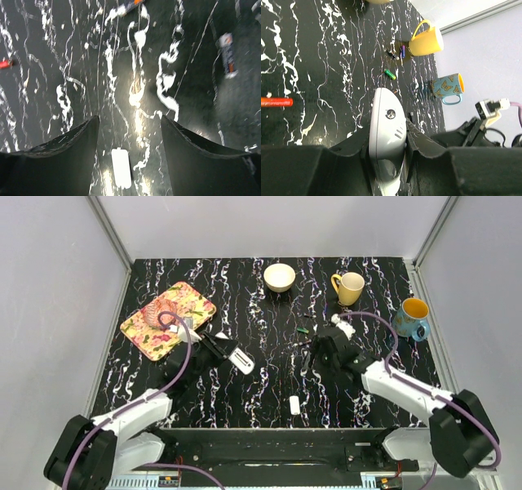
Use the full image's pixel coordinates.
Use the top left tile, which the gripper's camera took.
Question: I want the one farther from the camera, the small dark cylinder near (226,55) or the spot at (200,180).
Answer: the small dark cylinder near (226,55)

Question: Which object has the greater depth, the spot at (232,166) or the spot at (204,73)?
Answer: the spot at (204,73)

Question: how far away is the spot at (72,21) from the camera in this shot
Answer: 22.3 centimeters

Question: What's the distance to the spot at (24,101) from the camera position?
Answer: 30.0 centimeters

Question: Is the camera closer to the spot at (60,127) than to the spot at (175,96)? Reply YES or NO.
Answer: NO

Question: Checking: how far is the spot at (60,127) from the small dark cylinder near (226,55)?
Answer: 27.0 centimeters

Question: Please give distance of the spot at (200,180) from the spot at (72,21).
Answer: 24.2 centimeters

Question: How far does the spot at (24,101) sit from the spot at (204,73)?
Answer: 31.2 centimeters

